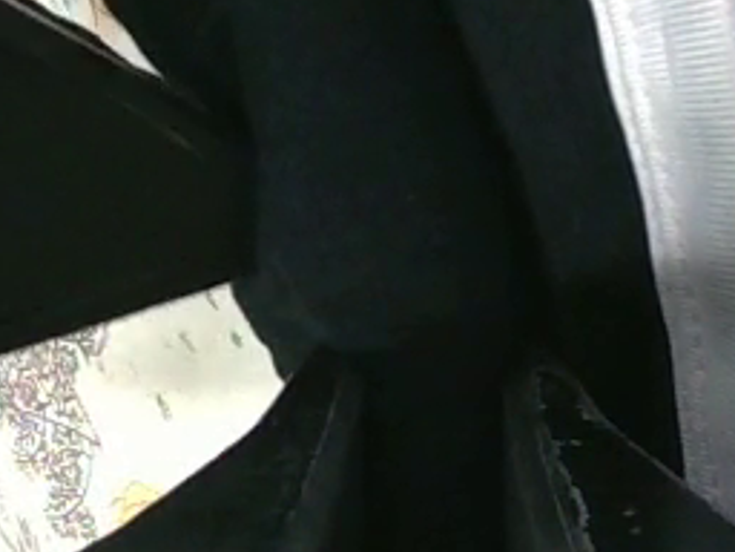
I need the actual distance from the surface at (374, 125) to the surface at (101, 306), not the on-screen one.
About 3.5 centimeters
What is the Euclidean distance between the surface at (119, 311) and the surface at (541, 113)?
About 5.0 centimeters
How far is the surface at (503, 490) located from the surface at (406, 10)?
About 5.1 centimeters
Tell me the distance from the camera to the surface at (374, 125).
About 12.9 centimeters
How much distance separates the camera from the surface at (101, 306)?
About 13.5 centimeters
